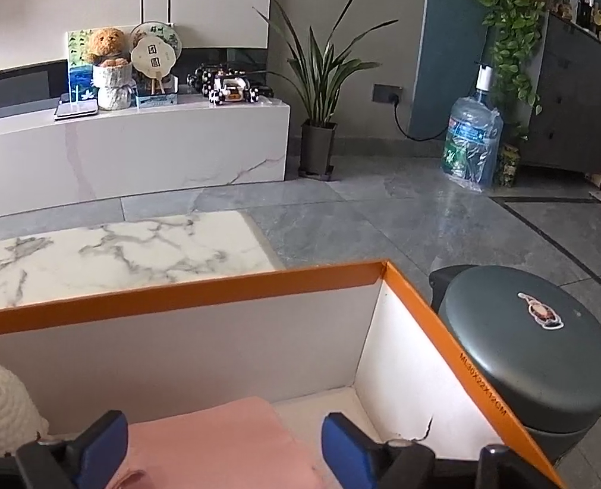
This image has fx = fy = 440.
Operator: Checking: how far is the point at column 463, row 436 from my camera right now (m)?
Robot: I'd estimate 0.20 metres.
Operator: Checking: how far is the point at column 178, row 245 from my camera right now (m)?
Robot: I'd estimate 0.48 metres.
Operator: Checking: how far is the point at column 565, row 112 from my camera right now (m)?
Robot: I'd estimate 2.13 metres.
